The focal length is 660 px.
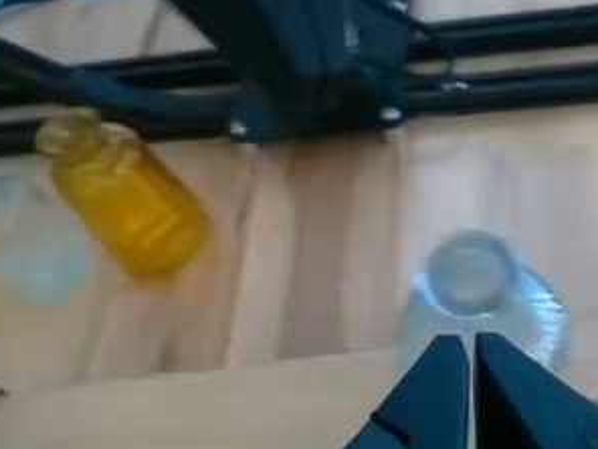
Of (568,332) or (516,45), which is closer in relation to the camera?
(568,332)

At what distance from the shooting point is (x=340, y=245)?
0.416m

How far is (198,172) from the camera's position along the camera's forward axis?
48.7 cm

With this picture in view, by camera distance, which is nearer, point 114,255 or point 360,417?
point 360,417

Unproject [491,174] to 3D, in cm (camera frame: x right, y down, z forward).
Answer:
(12.4, -3.2, 41.0)

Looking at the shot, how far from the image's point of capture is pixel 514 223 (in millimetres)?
386

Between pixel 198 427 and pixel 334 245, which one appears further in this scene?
pixel 334 245

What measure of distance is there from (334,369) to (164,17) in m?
0.399

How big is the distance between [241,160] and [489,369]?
407 millimetres

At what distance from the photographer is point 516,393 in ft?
0.251

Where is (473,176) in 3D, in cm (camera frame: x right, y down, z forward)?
(11.3, -3.1, 41.3)

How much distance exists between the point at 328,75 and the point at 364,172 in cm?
34.4

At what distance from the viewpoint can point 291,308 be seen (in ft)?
1.318

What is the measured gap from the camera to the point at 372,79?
1.455ft

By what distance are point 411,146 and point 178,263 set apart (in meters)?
0.172

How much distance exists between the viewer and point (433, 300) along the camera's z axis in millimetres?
191

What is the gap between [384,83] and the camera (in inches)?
17.39
